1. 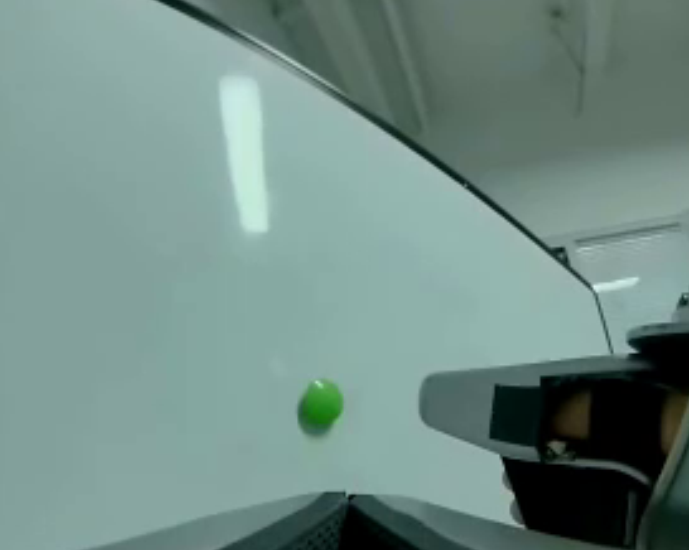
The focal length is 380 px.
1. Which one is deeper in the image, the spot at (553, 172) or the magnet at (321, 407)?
The spot at (553, 172).
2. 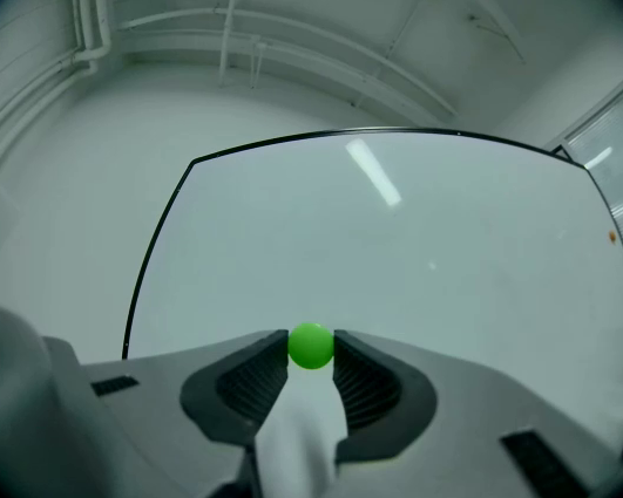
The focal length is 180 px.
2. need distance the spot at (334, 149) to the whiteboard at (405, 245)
21.0 cm.
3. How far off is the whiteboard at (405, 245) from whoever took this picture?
20.0 cm.
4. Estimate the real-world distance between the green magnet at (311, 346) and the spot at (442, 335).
14.9 cm.
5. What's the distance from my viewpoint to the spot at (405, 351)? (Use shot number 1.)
31.6 cm.
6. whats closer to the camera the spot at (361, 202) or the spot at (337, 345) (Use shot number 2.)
The spot at (337, 345).
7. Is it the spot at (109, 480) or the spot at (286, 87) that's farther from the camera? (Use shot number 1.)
The spot at (286, 87).
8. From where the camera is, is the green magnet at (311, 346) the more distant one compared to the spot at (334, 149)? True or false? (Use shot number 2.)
False.
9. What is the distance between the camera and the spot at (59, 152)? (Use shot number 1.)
19.6 cm.
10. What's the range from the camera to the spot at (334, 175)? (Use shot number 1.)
35.4 cm.
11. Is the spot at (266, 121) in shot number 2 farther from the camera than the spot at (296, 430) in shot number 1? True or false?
True.
